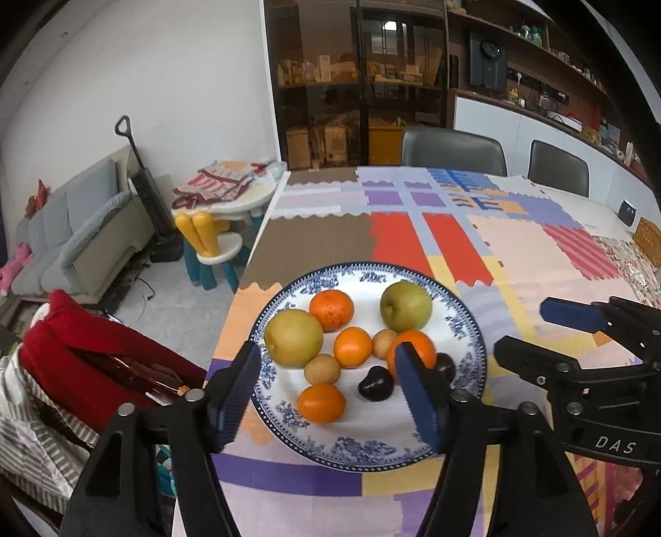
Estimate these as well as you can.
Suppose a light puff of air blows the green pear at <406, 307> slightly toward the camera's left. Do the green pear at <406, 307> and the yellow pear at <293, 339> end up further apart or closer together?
closer together
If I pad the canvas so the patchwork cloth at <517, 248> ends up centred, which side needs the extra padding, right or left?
right
